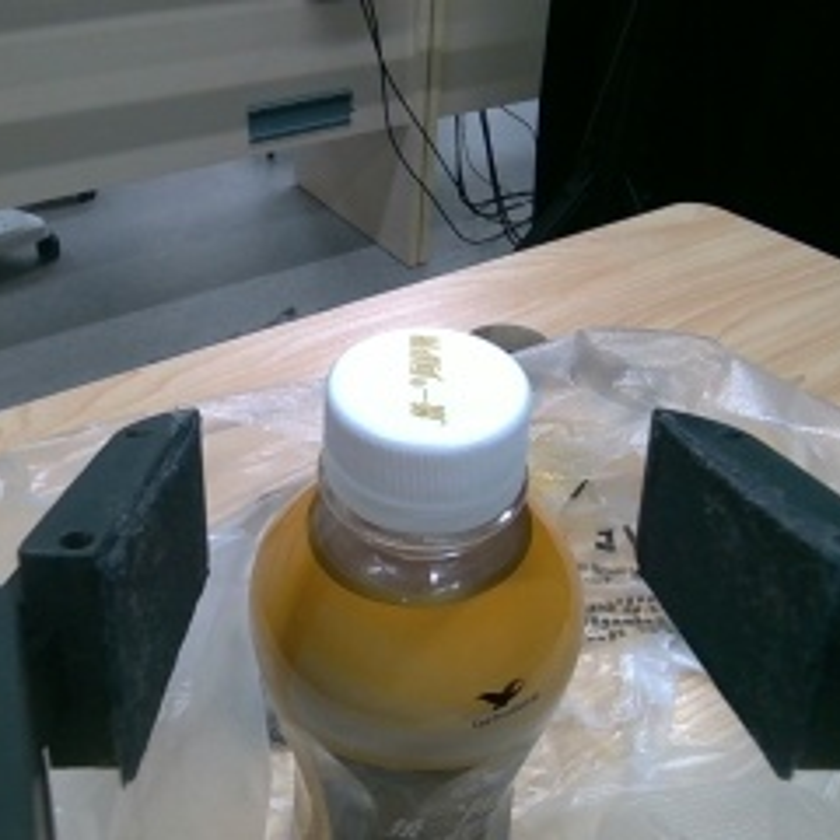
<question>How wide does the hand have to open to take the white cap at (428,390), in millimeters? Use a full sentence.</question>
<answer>The white cap at (428,390) has a width of 27 mm.</answer>
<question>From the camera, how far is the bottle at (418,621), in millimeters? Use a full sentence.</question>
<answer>From the lens, the bottle at (418,621) is about 113 mm away.</answer>
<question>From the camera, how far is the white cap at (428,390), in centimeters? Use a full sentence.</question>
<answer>The white cap at (428,390) lies at roughly 10.7 cm from the camera.</answer>
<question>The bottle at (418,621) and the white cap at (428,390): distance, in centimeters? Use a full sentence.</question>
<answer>The distance separating the bottle at (418,621) and the white cap at (428,390) is roughly 3.5 cm.</answer>
